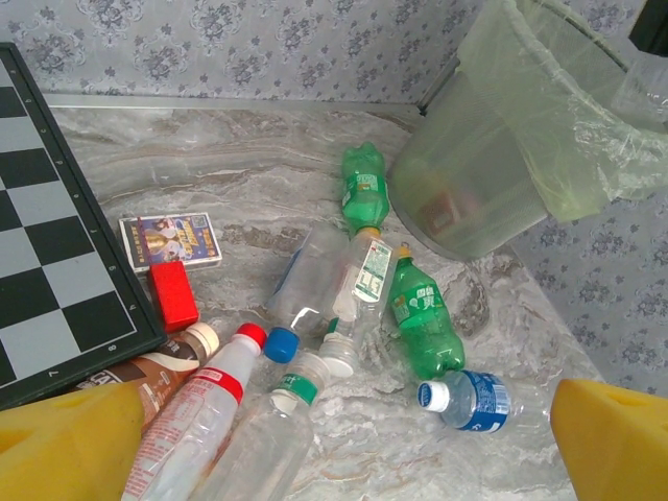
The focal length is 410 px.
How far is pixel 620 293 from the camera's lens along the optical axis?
666 mm

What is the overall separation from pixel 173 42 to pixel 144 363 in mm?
389

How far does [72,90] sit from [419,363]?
51.9cm

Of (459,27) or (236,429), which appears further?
(459,27)

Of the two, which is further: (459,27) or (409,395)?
(459,27)

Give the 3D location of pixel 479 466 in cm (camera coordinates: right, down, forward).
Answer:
(15.8, 24.1, 45.5)

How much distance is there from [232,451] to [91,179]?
0.308m

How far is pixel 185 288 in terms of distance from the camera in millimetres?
377

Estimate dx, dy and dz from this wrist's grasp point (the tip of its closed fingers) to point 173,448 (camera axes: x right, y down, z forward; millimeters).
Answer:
(-118, 104, 193)

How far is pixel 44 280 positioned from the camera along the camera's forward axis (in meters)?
0.317

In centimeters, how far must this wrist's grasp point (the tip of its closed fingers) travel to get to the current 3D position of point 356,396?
36.0

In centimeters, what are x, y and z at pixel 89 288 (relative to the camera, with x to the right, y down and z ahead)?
(-20.2, 3.0, 32.9)

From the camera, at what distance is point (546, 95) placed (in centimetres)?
39.2

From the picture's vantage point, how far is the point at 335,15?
57.1cm

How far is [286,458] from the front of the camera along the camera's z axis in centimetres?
36.6

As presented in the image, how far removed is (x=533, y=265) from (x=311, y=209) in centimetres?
47.7

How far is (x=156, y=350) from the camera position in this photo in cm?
33.4

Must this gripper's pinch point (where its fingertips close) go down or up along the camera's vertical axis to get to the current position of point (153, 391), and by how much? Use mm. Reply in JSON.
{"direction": "down", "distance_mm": 71}

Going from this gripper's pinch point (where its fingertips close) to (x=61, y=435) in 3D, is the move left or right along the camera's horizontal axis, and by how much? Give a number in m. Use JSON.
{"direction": "left", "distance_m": 0.049}

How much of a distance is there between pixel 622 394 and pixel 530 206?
0.459 meters

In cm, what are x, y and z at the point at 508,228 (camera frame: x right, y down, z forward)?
(22.7, -3.1, 54.6)

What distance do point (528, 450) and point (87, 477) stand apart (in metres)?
0.546

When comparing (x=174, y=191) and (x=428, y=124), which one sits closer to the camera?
(x=174, y=191)

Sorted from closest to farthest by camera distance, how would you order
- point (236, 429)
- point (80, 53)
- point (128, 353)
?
point (128, 353) < point (236, 429) < point (80, 53)

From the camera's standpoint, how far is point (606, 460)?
0.246 feet

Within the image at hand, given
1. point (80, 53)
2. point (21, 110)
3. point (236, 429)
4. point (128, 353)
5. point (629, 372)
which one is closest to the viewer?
point (128, 353)

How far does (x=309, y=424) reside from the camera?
38.1 centimetres
